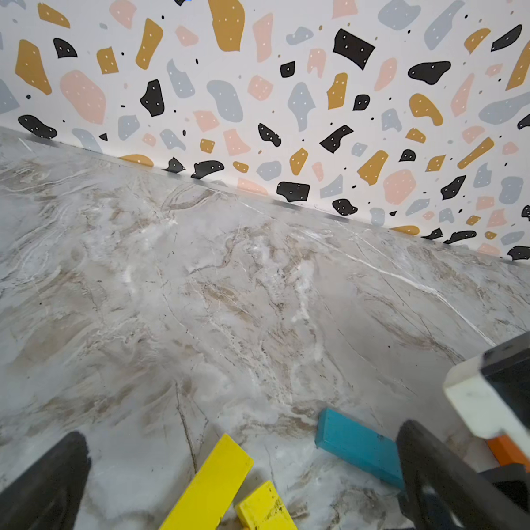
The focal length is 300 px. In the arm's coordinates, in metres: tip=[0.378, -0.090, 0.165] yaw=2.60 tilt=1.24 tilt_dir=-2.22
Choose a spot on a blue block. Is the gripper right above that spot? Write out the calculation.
Blue block: pixel (353, 442)
Where the gripper would land: (172, 512)
Error right in the image ≈ 0.147 m
Error up in the image ≈ 0.048 m
Image right, in the arm's axes = (cos(yaw), sin(yaw)) = (cos(2.60), sin(2.60)) = (-0.857, 0.516)
Image up, in the arm's axes = (-sin(yaw), cos(yaw)) = (-0.516, -0.857)
Move = error right × image right + error up × image up = 0.147 × (-0.857, 0.516) + 0.048 × (-0.516, -0.857) = (-0.151, 0.035) m
New position = tip + move = (0.378, -0.090) + (-0.151, 0.035) = (0.227, -0.055) m
Distance to move = √((-0.151)² + 0.035²) = 0.155 m
Lined up (within 0.02 m)? 0.155 ≥ 0.02, so no
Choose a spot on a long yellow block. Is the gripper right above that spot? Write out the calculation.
Long yellow block: pixel (202, 505)
Where the gripper would land: (172, 512)
Error right in the image ≈ 0.020 m
Error up in the image ≈ 0.004 m
Image right, in the arm's axes = (cos(yaw), sin(yaw)) = (cos(2.60), sin(2.60)) = (-0.857, 0.516)
Image up, in the arm's axes = (-sin(yaw), cos(yaw)) = (-0.516, -0.857)
Move = error right × image right + error up × image up = 0.020 × (-0.857, 0.516) + 0.004 × (-0.516, -0.857) = (-0.019, 0.007) m
New position = tip + move = (0.378, -0.090) + (-0.019, 0.007) = (0.359, -0.083) m
Distance to move = √((-0.019)² + 0.007²) = 0.02025 m
Lined up (within 0.02 m)? 0.02025 ≥ 0.02, so no
